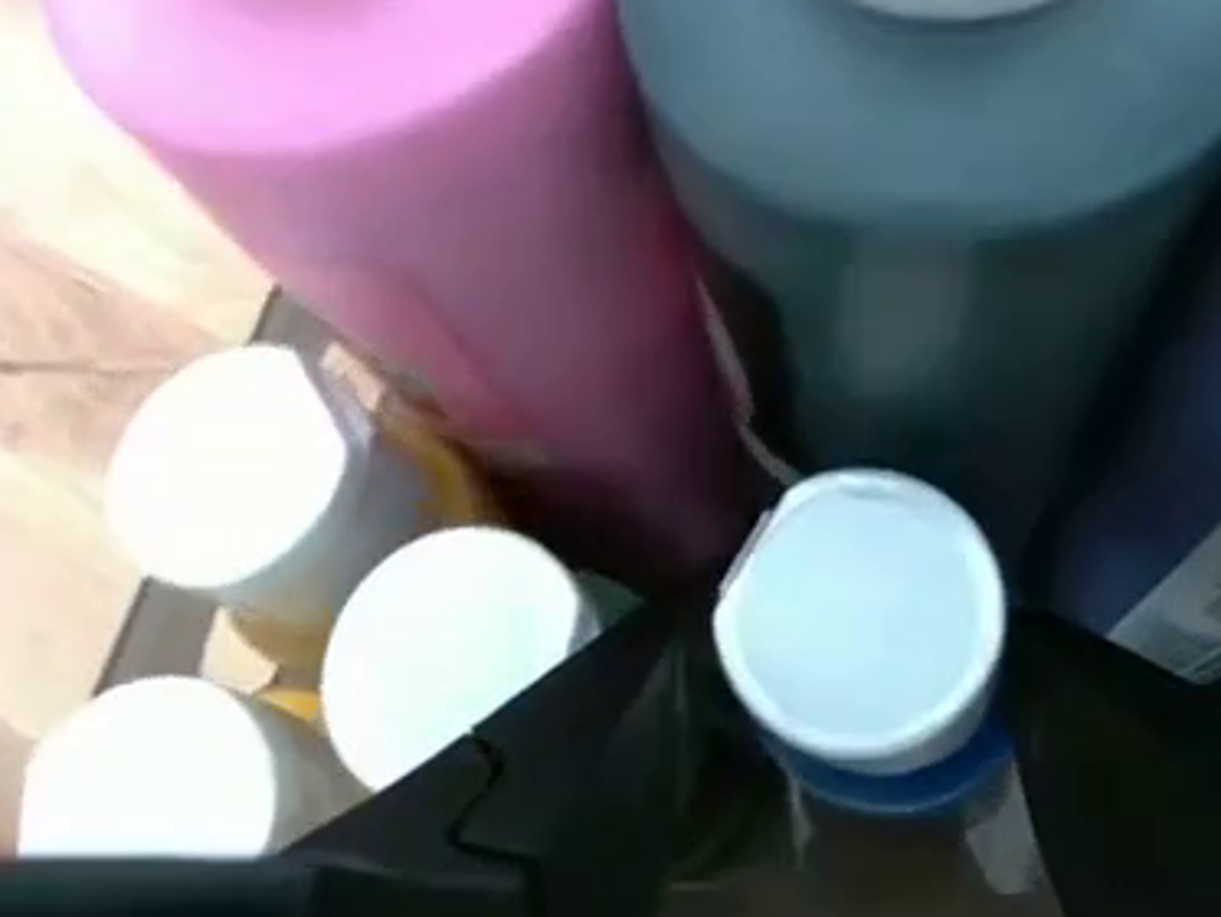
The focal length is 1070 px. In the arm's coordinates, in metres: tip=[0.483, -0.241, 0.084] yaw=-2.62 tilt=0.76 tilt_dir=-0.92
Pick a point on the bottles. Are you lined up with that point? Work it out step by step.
Bottles: pixel (947, 171)
Going straight down, the gripper lands at: (857, 647)
Offset right in the image ≈ 0.009 m
Offset up in the image ≈ 0.021 m
Image right, in the arm's axes = (cos(yaw), sin(yaw)) = (cos(-2.62), sin(-2.62)) = (-0.867, -0.498)
Image up, in the arm's axes = (-sin(yaw), cos(yaw)) = (0.498, -0.867)
Move = offset right × image right + offset up × image up = 0.009 × (-0.867, -0.498) + 0.021 × (0.498, -0.867) = (0.003, -0.023) m
New position = tip + move = (0.483, -0.241) + (0.003, -0.023) = (0.486, -0.264) m
Length of the move = √(0.003² + (-0.023)²) = 0.023 m
Lined up (within 0.02 m)? 0.023 ≥ 0.02, so no
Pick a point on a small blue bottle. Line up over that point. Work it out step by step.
Small blue bottle: pixel (856, 633)
Going straight down, the gripper lands at: (857, 647)
Offset right in the image ≈ 0.000 m
Offset up in the image ≈ -0.004 m
Image right, in the arm's axes = (cos(yaw), sin(yaw)) = (cos(-2.62), sin(-2.62)) = (-0.867, -0.498)
Image up, in the arm's axes = (-sin(yaw), cos(yaw)) = (0.498, -0.867)
Move = offset right × image right + offset up × image up = 0.000 × (-0.867, -0.498) + (-0.004) × (0.498, -0.867) = (-0.002, 0.003) m
New position = tip + move = (0.483, -0.241) + (-0.002, 0.003) = (0.481, -0.238) m
Length of the move = √((-0.002)² + 0.003²) = 0.004 m
Already lined up (within 0.02 m)? 0.004 < 0.02, so yes
